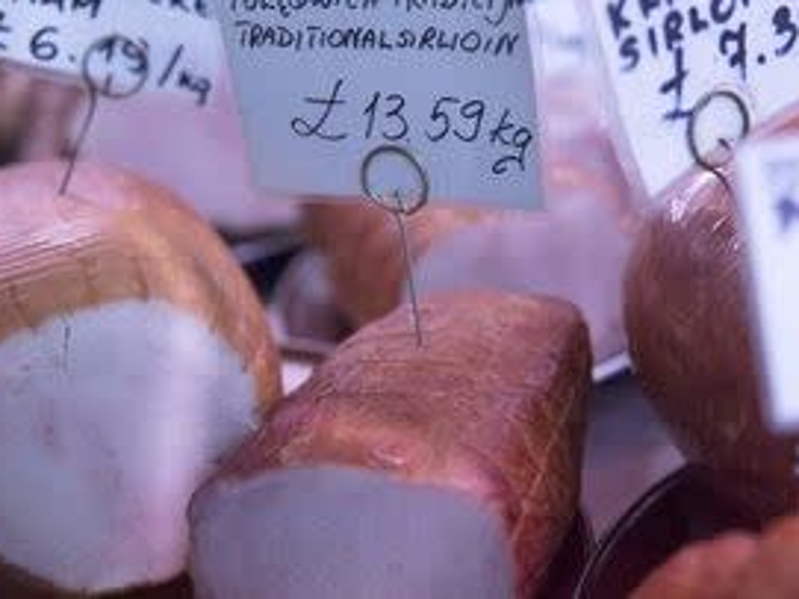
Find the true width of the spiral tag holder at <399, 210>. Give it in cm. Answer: That'd be about 1.6 cm.
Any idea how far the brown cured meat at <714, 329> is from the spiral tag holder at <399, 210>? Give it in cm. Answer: 10.1 cm or so.
